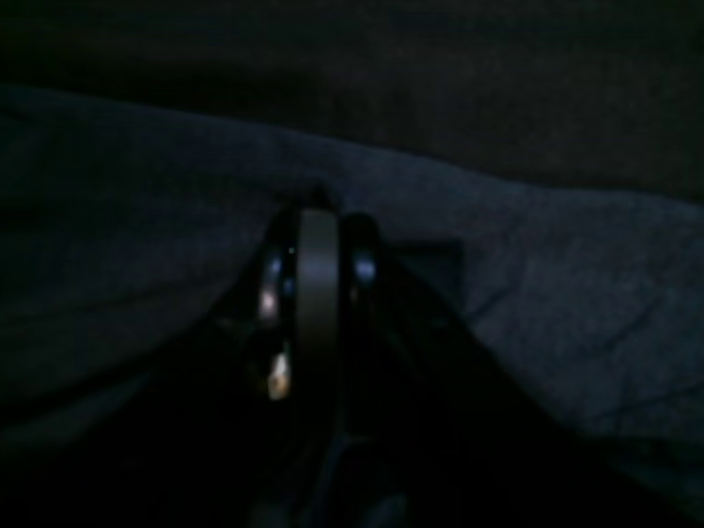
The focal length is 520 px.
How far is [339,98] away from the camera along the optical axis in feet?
0.554

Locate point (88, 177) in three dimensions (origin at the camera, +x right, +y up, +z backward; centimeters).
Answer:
(-9.9, 3.3, -19.1)

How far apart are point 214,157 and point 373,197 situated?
0.191 feet

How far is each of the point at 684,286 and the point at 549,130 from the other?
60 millimetres

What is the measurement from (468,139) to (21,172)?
169 millimetres

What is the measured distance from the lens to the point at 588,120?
0.155m

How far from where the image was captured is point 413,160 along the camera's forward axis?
0.164m

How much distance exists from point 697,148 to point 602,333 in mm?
58

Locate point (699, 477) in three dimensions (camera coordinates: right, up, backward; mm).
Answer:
(106, -66, -158)

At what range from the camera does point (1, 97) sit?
0.637 ft

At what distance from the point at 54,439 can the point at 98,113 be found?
0.141 metres

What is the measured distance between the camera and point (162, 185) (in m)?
0.185

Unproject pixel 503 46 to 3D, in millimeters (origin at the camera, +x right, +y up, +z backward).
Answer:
(44, 64, -157)

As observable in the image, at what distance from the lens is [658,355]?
15.8 cm

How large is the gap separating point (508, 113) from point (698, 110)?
0.051m

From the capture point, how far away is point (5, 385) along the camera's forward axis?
21.8 centimetres

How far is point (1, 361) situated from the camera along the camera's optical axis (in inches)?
8.52

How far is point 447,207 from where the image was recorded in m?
0.163
